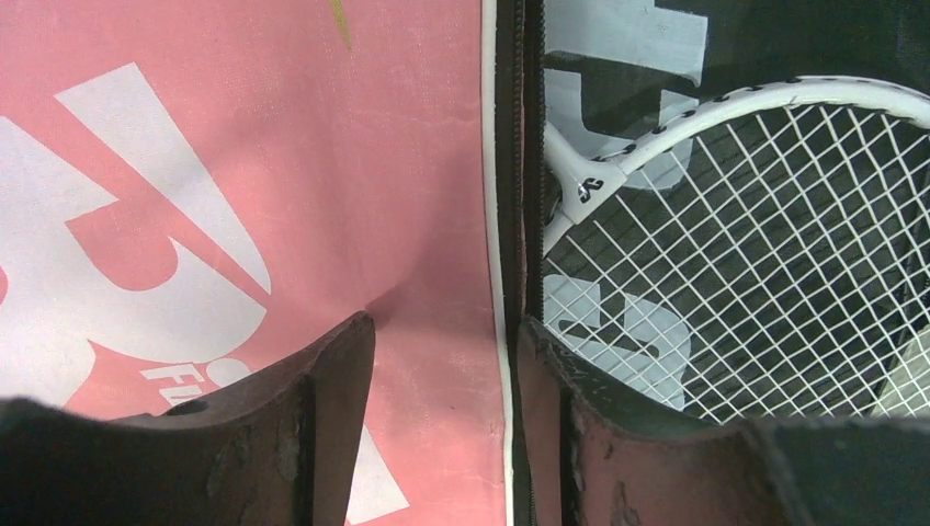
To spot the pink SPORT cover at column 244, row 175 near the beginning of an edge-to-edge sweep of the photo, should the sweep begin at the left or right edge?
left
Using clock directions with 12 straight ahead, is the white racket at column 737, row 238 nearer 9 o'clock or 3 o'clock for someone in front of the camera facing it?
9 o'clock
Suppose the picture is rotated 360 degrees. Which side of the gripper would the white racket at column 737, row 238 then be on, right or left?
right
